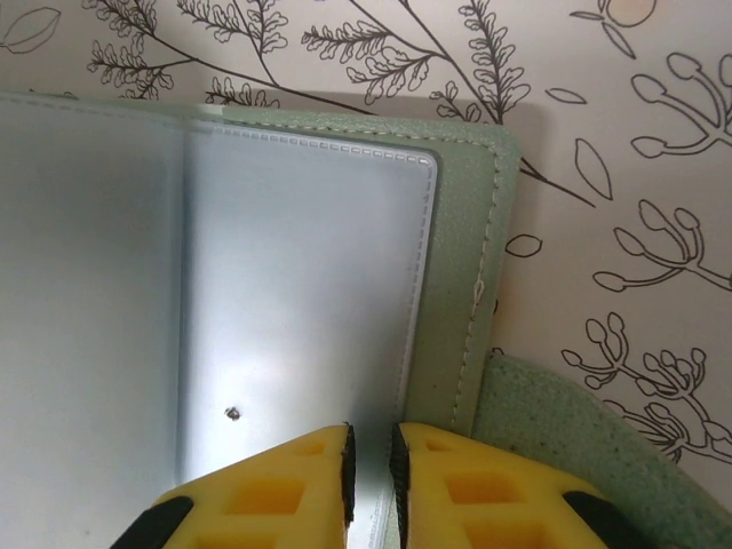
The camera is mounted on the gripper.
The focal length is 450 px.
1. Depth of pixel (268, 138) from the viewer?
~8.9 centimeters
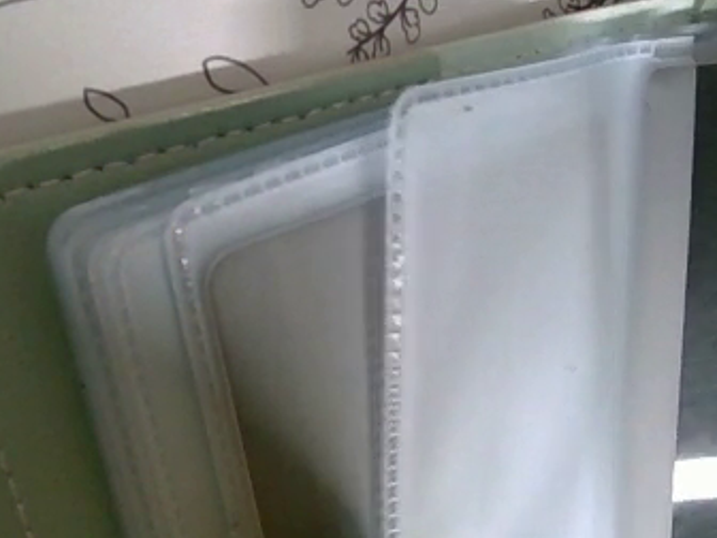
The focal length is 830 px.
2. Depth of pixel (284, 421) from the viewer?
~9.1 centimeters
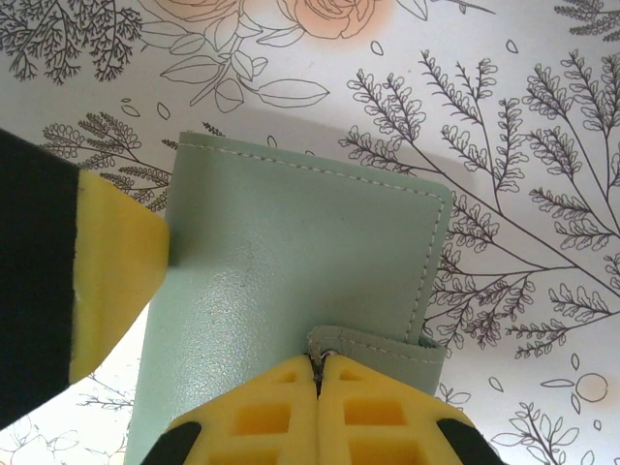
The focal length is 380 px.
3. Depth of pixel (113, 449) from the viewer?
~12.4 centimeters
